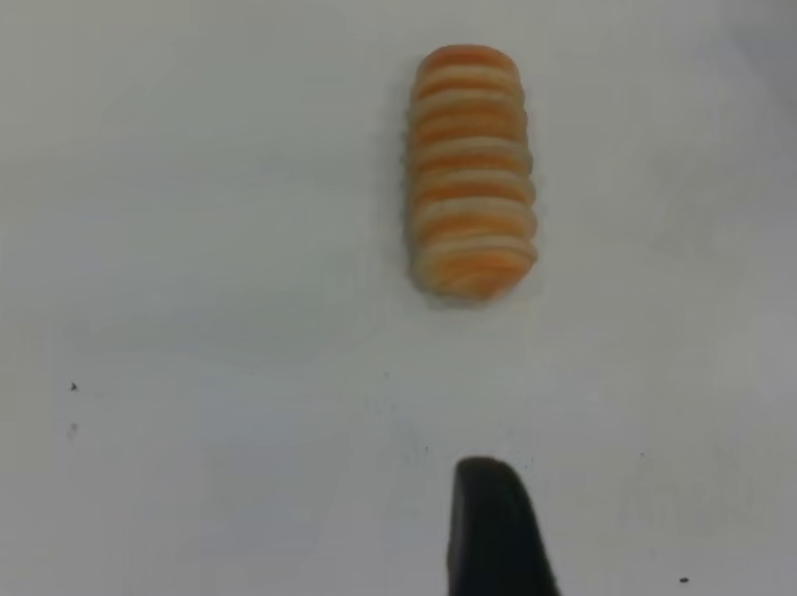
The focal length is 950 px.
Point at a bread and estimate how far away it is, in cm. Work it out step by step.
Location: (471, 193)
Edges: (408, 175), (529, 170)
Size in pixels = √((529 − 408)² + (175 − 170)²) = 121 px
Physical size ≈ 6.2 cm
Distance = focal length × physical size / size in pixels = 950 × 6.2 / 121 = 48.7 cm
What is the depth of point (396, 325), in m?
0.486
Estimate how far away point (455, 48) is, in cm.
52.0
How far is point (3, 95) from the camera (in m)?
0.540
